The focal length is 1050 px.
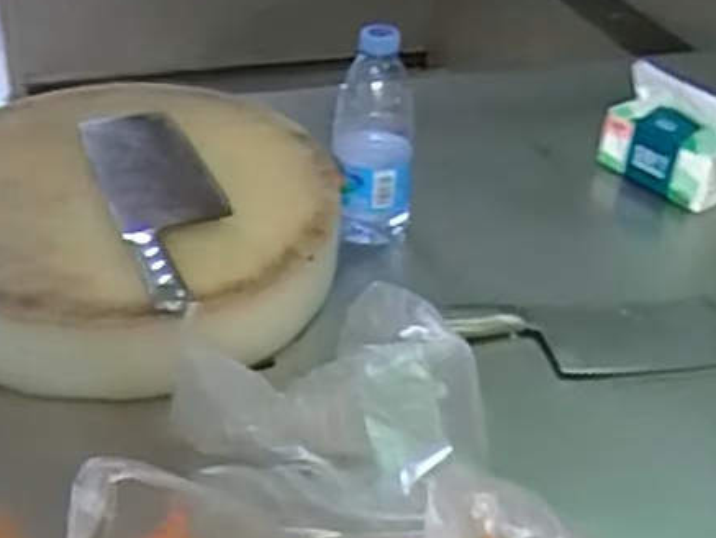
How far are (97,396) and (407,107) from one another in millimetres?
374

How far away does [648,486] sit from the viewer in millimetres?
866

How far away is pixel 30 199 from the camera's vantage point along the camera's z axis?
0.87m

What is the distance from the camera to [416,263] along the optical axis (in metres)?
1.06

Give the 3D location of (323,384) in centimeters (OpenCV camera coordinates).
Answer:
(-2.5, 8.1, 74.4)

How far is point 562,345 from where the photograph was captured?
871 mm

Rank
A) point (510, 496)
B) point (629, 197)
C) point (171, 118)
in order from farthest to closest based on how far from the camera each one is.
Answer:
point (629, 197)
point (171, 118)
point (510, 496)

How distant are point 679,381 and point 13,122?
640mm

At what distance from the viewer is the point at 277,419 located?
745mm

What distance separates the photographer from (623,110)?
3.463ft

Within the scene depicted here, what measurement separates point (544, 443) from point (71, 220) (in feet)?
1.39

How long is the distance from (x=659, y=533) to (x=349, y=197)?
0.37 meters

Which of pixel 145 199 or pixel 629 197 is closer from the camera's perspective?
pixel 145 199

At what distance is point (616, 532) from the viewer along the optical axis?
2.887 feet

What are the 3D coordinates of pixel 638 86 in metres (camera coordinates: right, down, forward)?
(0.275, -0.180, 1.051)

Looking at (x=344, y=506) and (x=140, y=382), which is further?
(x=140, y=382)

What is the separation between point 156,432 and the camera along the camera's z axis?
2.614 ft

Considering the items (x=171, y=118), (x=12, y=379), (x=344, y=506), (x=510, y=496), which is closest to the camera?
(x=510, y=496)

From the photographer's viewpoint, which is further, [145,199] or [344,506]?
[145,199]

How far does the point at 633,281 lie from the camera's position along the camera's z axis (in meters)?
1.04

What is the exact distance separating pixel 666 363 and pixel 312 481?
32.1 centimetres

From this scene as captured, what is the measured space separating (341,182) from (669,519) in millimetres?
381

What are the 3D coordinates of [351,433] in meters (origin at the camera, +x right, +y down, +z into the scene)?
(-0.005, 0.115, 0.745)
